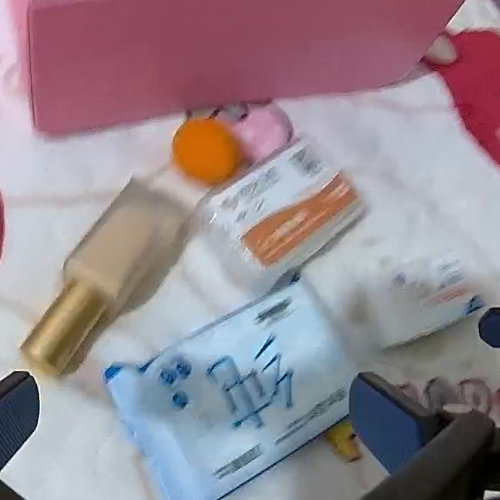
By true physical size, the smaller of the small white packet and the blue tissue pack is the small white packet.
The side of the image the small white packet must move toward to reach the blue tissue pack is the left.
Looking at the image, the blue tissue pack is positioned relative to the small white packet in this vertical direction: down.
